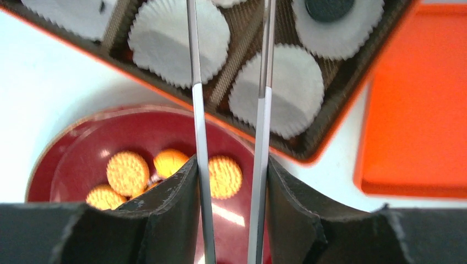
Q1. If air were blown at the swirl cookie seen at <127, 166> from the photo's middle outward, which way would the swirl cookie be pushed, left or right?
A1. Left.

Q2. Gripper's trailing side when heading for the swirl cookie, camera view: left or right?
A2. Right.

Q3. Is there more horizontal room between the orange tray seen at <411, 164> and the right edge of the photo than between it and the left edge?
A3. No.

